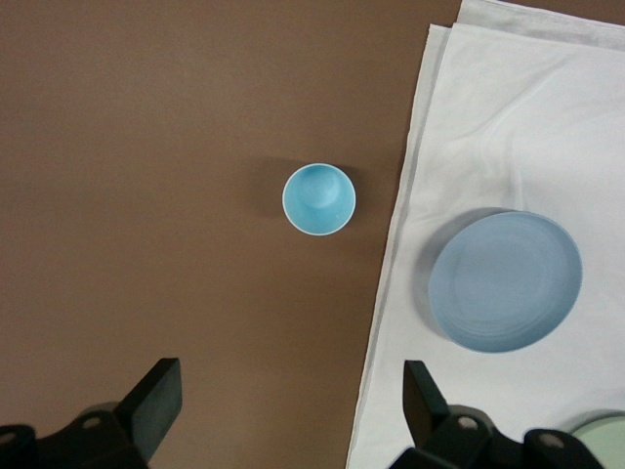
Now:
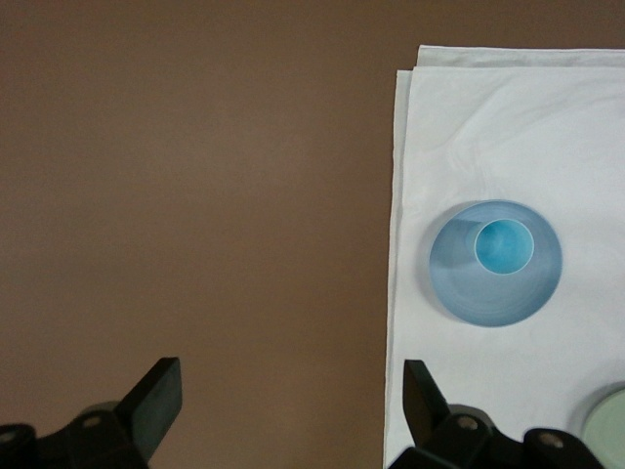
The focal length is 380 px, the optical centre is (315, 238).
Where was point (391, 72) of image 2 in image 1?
[418, 28]
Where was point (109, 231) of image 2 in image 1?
[15, 193]
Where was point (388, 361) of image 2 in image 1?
[364, 375]
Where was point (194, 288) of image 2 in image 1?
[135, 277]
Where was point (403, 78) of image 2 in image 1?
[437, 37]
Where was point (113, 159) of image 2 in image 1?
[18, 92]
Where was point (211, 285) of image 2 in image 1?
[157, 276]
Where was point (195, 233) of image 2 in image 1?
[139, 208]
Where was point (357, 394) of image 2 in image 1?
[325, 407]
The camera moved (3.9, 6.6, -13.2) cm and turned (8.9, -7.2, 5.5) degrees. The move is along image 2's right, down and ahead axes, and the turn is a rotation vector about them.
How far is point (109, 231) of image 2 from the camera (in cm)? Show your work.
Same point in image 1: (15, 193)
Lens distortion: small
Corrected for the turn = (15, 193) rotated by (-8.9, 7.2, -5.5) degrees = (86, 278)
Shift in y = 278 - 231 = 47 px
Pixels from centre = 278 - 238 = 40 px
Depth = (focal length * move down - pixels from centre * move ahead) / shift = (380 * 6.6 - 40 * (-13.2)) / 47 = (2508 - (-528)) / 47 = 3036 / 47 = 64.6 cm
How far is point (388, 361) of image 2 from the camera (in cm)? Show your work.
Same point in image 1: (364, 375)
Lens distortion: small
Corrected for the turn = (364, 375) rotated by (-8.9, 7.2, -5.5) degrees = (437, 443)
Shift in y = 443 - 361 = 82 px
Pixels from centre = 443 - 238 = 205 px
Depth = (focal length * move down - pixels from centre * move ahead) / shift = (380 * 6.6 - 205 * (-13.2)) / 82 = (2508 - (-2706)) / 82 = 5214 / 82 = 63.6 cm
